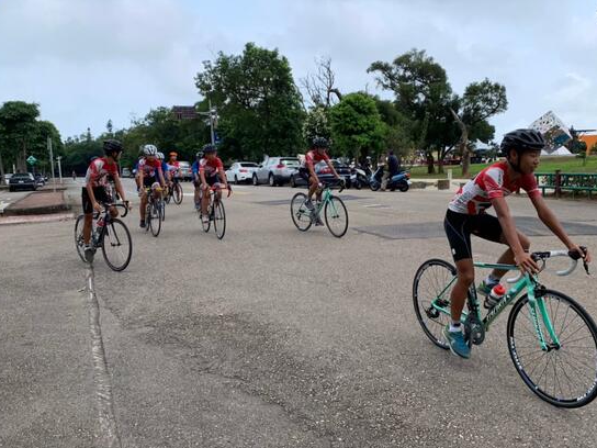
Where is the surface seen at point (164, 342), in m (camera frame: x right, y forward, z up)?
(-1.20, 4.74, -1.05)

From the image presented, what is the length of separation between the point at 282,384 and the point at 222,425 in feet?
2.16

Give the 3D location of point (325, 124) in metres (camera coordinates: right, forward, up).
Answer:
(2.49, 50.10, 9.25)

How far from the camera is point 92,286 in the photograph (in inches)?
271

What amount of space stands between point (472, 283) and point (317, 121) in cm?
4722

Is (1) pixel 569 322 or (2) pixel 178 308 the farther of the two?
(2) pixel 178 308

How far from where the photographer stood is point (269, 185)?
3326 cm

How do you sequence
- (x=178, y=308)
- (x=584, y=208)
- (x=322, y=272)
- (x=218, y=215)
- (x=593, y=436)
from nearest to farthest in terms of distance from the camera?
(x=593, y=436), (x=178, y=308), (x=322, y=272), (x=218, y=215), (x=584, y=208)

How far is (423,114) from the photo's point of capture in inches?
1953

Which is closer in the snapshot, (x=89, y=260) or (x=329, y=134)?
(x=89, y=260)

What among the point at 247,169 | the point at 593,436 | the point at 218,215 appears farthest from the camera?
the point at 247,169

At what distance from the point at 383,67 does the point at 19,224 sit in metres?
40.7

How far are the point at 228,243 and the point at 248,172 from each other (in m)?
25.8

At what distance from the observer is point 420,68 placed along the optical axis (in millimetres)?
48104

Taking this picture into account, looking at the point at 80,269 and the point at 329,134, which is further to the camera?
the point at 329,134

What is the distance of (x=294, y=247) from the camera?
30.7ft

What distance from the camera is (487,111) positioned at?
48117mm

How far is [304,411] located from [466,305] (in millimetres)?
1540

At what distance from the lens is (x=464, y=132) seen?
45.2m

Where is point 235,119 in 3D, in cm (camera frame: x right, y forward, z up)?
(-544, 4612, 902)

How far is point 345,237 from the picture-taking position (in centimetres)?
1030

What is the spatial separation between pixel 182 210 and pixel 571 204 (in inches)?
469

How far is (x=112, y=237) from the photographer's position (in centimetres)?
796
